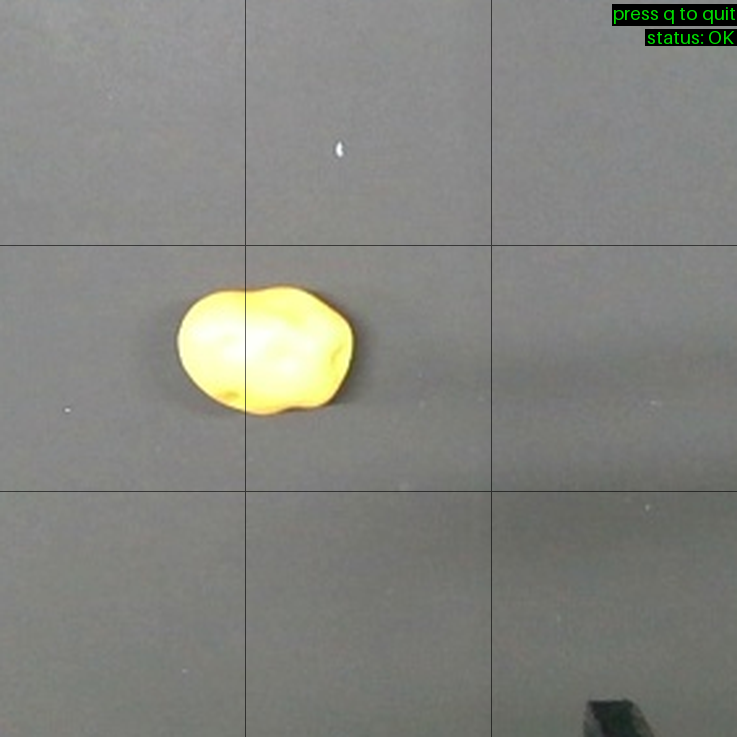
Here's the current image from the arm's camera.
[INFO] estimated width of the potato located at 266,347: 0.094 m
